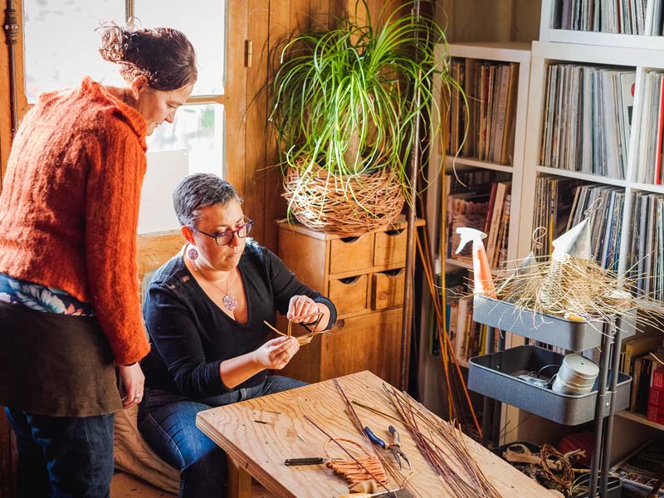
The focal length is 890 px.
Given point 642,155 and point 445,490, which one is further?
point 642,155

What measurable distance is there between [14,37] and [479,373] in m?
1.67

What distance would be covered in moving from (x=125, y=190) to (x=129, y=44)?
356 millimetres

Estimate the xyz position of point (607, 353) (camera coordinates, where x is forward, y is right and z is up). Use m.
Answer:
(2.47, 0.76, -0.29)

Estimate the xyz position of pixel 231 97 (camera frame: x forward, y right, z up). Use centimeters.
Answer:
(308, -35, 53)

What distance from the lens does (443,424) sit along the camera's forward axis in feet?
7.16

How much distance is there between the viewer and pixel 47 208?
1.83 m

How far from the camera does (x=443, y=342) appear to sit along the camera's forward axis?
3.49 m

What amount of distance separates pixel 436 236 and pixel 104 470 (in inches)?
70.8

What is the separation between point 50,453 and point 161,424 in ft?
1.64

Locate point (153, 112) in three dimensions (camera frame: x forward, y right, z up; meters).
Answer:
(2.00, -0.40, 0.31)

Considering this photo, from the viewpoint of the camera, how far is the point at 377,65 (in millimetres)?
3032

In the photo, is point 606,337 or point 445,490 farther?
point 606,337

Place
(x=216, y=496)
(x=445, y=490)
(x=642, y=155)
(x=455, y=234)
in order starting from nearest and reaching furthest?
(x=445, y=490)
(x=216, y=496)
(x=642, y=155)
(x=455, y=234)

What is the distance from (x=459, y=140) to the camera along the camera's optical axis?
11.0 feet

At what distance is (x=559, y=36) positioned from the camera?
2.98 metres

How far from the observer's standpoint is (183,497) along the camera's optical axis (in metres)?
2.32

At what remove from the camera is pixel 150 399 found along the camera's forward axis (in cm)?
251

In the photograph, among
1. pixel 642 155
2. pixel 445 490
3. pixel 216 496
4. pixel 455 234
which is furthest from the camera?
pixel 455 234

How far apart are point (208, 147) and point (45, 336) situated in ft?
4.39

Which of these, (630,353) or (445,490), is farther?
(630,353)

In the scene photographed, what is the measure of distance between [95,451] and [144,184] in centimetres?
117

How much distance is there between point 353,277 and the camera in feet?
10.6
